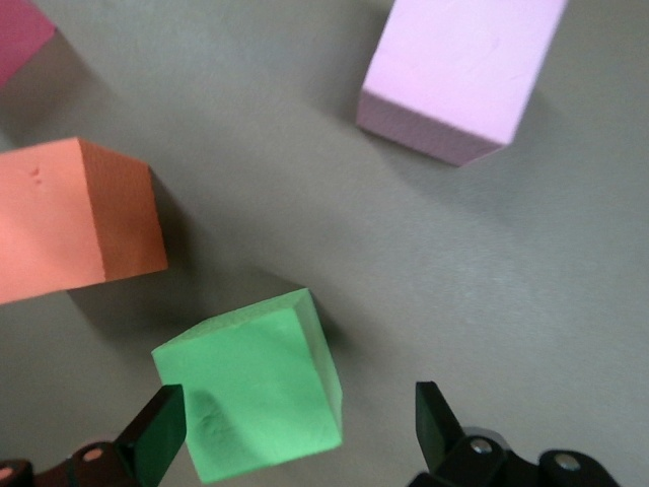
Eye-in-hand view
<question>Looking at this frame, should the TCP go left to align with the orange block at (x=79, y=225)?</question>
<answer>Yes</answer>
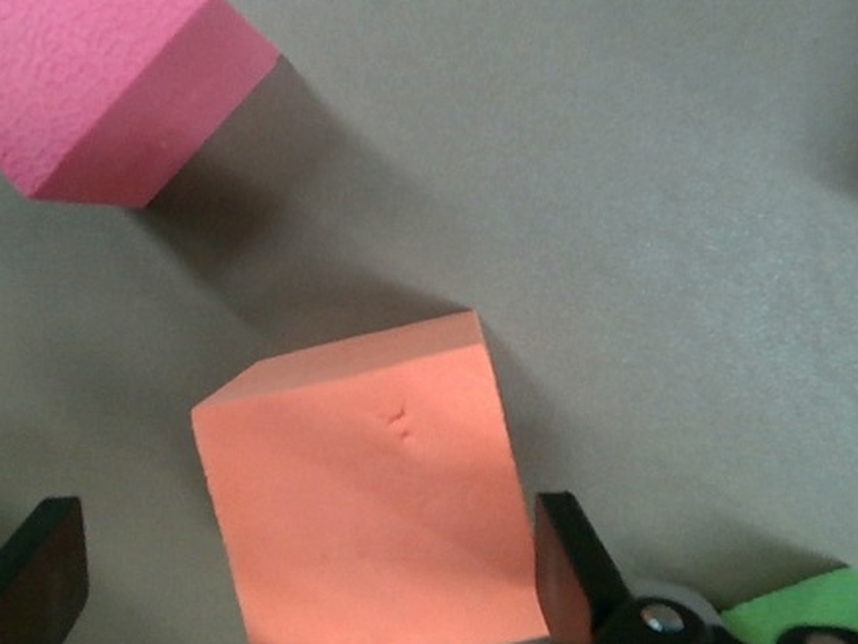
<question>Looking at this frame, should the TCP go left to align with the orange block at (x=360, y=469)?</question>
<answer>No</answer>
